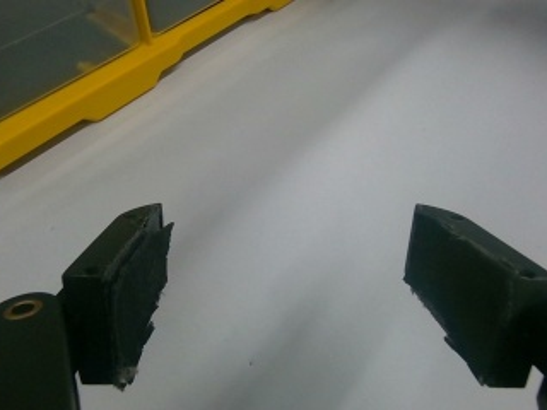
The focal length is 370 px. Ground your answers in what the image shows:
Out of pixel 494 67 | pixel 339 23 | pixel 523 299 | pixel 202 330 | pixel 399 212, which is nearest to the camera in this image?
pixel 523 299

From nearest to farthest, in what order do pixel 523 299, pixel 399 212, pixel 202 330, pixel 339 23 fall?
pixel 523 299, pixel 202 330, pixel 399 212, pixel 339 23

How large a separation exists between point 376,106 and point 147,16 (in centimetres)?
16.9

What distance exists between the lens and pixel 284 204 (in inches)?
8.40

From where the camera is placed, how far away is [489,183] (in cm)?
23.2

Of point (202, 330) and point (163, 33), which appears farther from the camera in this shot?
point (163, 33)

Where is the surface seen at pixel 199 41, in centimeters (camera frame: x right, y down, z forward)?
(-5.7, -12.5, 28.0)

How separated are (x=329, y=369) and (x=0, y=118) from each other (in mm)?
219

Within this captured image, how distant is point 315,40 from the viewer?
1.028 feet

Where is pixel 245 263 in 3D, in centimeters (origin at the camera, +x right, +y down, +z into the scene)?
(-1.5, 3.0, 19.1)

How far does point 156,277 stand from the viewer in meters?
0.090

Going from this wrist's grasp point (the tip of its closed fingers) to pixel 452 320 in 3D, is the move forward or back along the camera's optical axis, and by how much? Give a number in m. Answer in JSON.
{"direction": "back", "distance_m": 0.029}

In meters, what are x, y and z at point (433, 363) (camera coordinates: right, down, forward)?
(0.071, 0.071, 0.169)

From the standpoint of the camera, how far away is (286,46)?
0.304 meters

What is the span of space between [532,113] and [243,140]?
0.209 meters

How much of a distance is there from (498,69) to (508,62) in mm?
15

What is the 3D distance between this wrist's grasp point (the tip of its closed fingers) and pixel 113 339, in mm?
60

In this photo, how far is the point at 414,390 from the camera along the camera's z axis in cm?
16.1

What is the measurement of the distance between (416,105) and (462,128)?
0.116 ft

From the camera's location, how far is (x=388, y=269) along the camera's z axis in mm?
194

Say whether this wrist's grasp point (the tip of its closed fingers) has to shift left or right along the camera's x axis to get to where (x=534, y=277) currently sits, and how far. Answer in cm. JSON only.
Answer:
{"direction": "right", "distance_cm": 4.2}

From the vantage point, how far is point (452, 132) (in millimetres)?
257

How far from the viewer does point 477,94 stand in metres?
0.282

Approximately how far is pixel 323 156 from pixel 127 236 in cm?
17.4

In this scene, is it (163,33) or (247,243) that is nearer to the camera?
(247,243)

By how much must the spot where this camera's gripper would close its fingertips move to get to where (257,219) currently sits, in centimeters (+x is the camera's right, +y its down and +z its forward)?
(-1.4, 0.2, 9.4)

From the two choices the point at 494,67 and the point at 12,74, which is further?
the point at 494,67
